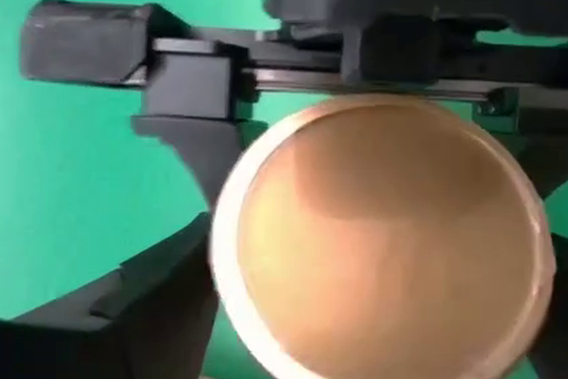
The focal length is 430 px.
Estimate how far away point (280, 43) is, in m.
0.115
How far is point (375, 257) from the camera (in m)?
0.079
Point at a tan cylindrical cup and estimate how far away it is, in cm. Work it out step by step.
Location: (381, 248)
Edges: (212, 245), (552, 245)
Span in pixels = 552 − 212 = 340 px
Actual span ≈ 6.2 cm
Distance from the camera = focal length × actual span ÷ span in pixels = 430 × 6.2 ÷ 340 = 7.8 cm
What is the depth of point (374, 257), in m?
0.079
